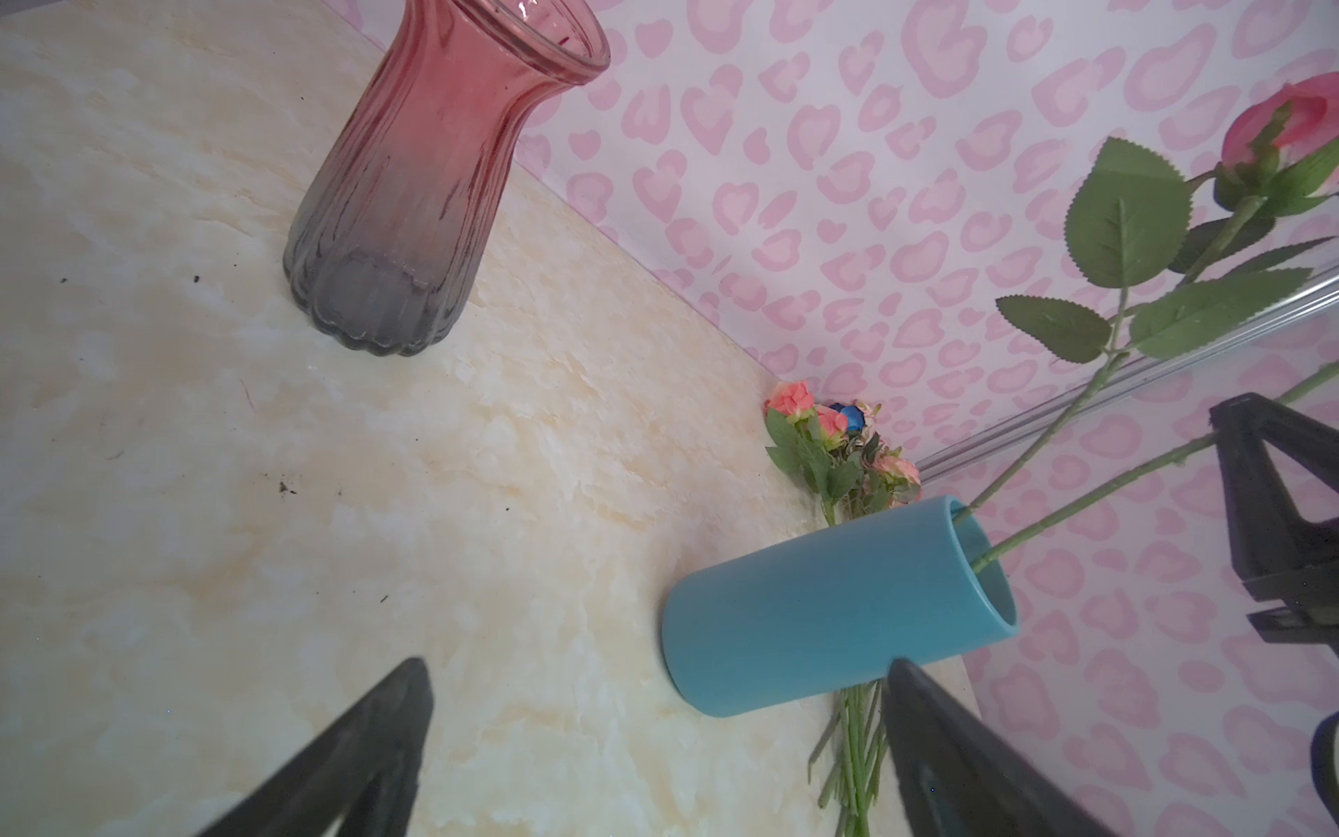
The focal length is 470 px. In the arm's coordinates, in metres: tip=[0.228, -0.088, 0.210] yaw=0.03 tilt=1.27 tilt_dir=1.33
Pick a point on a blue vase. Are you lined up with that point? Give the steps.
Blue vase: pixel (797, 620)
Where the gripper would land, going straight down: (347, 779)
Error right in the picture ~ 0.188 m
Error up in the picture ~ 0.073 m
Picture right, in the arm's axes = (cos(yaw), sin(yaw)) = (cos(0.03), sin(0.03)) = (1.000, 0.030)
Picture up, in the arm's axes = (-sin(yaw), cos(yaw)) = (-0.030, 1.000)
Move = error right * picture right + error up * picture up = 0.188 * (1.000, 0.030) + 0.073 * (-0.030, 1.000) = (0.186, 0.079) m
Goal = tip + move = (0.228, -0.088) + (0.186, 0.079) = (0.414, -0.009) m
Distance to move = sqrt(0.186**2 + 0.079**2) = 0.202 m
Lined up (within 0.02 m)? 0.202 >= 0.02, so no
